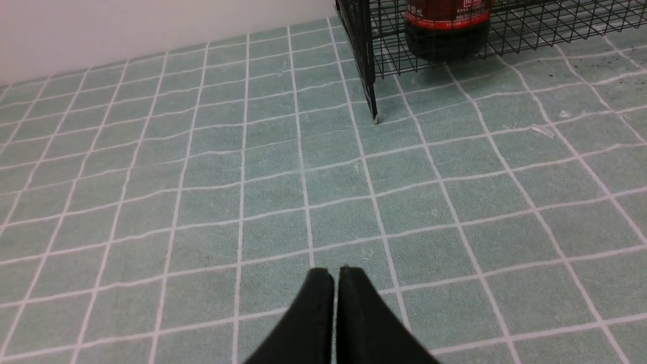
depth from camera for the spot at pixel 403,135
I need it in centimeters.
36 cm
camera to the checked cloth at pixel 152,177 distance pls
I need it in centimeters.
38 cm
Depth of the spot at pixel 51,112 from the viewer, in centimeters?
48 cm
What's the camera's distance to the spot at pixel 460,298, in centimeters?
25 cm
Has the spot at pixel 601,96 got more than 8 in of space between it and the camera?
Yes
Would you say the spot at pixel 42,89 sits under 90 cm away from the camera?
Yes
